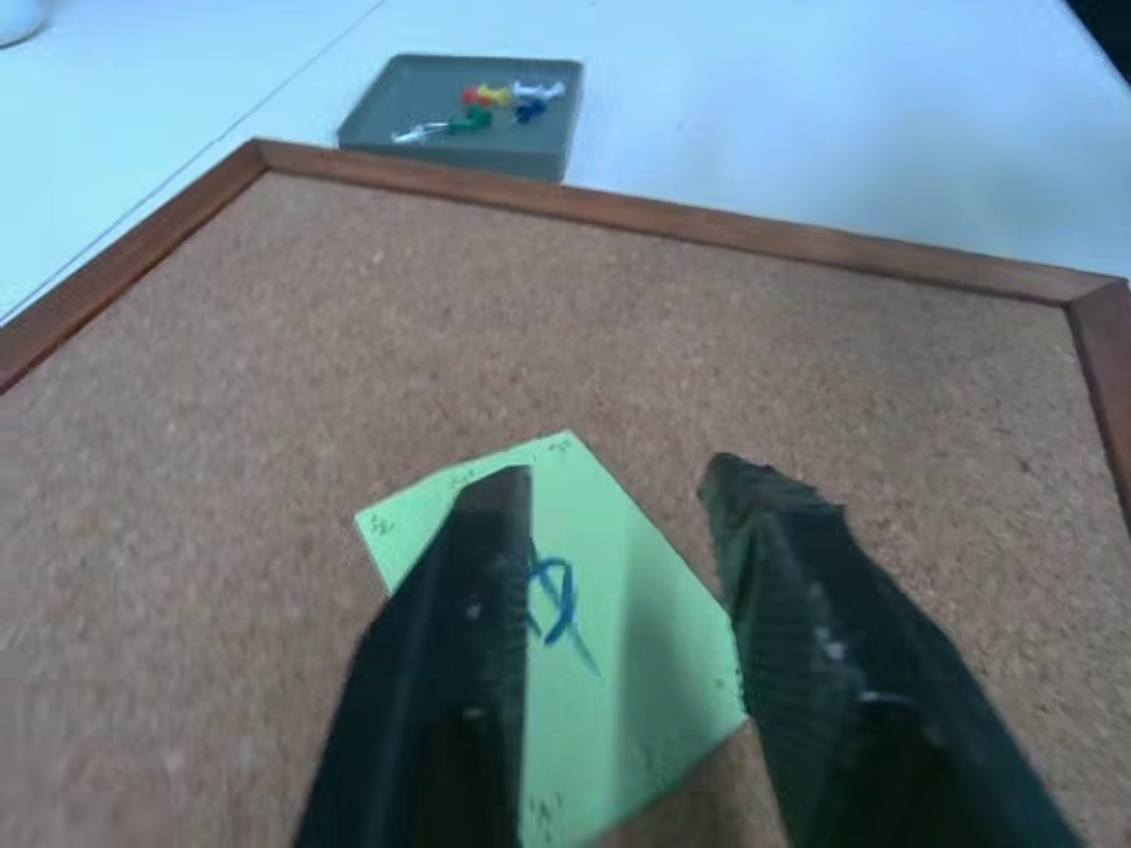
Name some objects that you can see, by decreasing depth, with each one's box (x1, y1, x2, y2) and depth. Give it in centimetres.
- gray tray: [338, 55, 583, 182], 31.1 cm
- push pin: [511, 80, 566, 101], 30.6 cm
- push pin: [461, 83, 511, 108], 30.2 cm
- push pin: [514, 99, 546, 124], 29.6 cm
- cork board: [0, 143, 1131, 846], 16.4 cm
- green paper note: [355, 433, 744, 846], 12.1 cm

